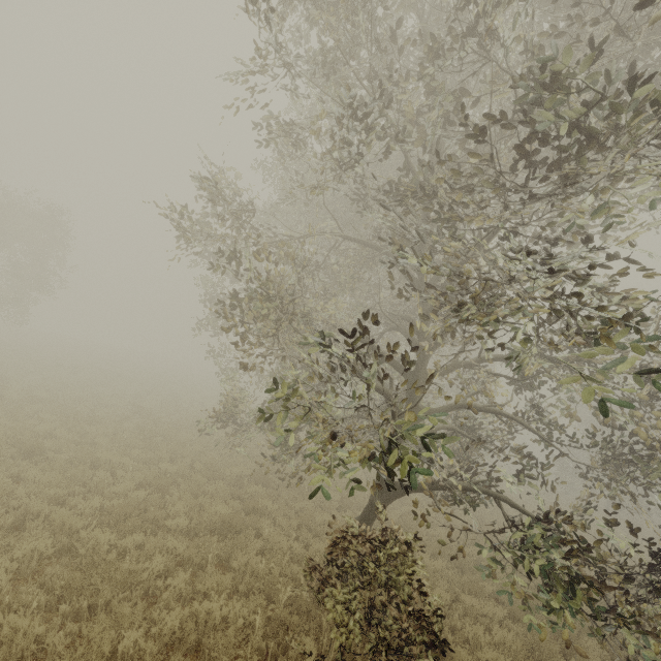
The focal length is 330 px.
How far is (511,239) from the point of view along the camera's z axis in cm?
480

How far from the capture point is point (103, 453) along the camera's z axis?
1048cm

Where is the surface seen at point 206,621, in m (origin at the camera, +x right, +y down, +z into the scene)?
(-2.21, 5.16, 5.87)

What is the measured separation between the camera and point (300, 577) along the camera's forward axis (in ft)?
24.8

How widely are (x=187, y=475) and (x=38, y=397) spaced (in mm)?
9757

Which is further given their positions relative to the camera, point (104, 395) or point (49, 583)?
point (104, 395)

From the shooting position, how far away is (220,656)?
5172mm

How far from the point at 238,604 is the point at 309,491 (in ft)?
27.6

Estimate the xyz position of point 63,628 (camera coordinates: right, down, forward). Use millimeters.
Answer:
(-4115, 4592, 5094)

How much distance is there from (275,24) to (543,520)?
869 cm

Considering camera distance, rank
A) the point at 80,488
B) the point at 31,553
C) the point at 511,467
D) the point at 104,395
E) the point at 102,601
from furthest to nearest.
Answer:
the point at 511,467
the point at 104,395
the point at 80,488
the point at 31,553
the point at 102,601

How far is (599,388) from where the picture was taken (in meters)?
2.70

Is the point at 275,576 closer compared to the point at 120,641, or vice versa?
the point at 120,641

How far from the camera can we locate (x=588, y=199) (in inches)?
137

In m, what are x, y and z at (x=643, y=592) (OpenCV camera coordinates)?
(6.11, 5.10, 6.44)

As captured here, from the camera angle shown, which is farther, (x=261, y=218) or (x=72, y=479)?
(x=261, y=218)

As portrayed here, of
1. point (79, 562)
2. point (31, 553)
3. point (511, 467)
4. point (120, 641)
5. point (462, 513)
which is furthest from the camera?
point (511, 467)

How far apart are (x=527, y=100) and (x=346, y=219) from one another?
33.8 ft

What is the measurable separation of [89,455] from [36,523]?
419 centimetres

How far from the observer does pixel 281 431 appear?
4.56 meters

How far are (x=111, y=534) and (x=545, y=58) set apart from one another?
10.2 meters

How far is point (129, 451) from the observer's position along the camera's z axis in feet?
38.4
